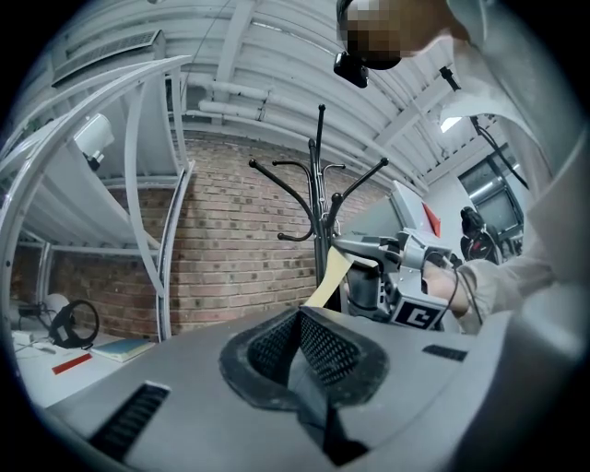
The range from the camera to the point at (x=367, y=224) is 55.8 centimeters.
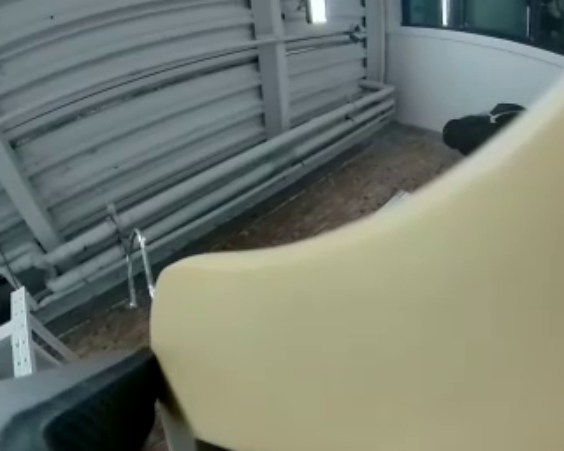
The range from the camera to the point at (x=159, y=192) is 181.7 centimeters.
